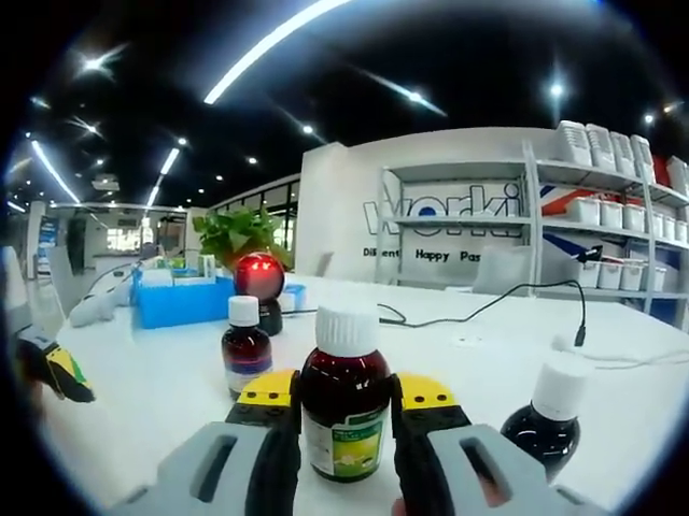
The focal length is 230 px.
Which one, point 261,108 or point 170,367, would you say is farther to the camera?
point 261,108

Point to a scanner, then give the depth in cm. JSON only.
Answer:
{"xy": [258, 280], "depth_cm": 33.8}

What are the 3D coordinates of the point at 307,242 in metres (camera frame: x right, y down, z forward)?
(-0.651, -0.306, 3.148)

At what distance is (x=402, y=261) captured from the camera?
2623 mm

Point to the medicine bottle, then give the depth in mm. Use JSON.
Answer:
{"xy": [345, 403], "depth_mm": 84}

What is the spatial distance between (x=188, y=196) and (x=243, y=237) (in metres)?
6.530

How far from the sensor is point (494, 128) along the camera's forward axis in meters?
2.007

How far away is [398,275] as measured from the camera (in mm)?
2547

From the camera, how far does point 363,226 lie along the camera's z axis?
2.911 meters

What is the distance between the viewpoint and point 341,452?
83mm

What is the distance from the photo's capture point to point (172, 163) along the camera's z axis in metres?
3.409

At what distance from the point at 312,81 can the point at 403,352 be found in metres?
2.888

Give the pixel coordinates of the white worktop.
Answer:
(162, 398)

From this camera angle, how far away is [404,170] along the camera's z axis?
87.55 inches

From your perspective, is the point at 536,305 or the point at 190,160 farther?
the point at 190,160

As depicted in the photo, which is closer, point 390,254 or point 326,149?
point 390,254

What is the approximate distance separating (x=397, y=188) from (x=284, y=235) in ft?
7.938

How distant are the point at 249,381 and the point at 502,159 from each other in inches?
91.35

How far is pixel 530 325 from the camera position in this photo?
1.254 ft

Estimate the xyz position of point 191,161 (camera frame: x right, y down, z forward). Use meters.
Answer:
(-3.461, -2.184, 3.576)
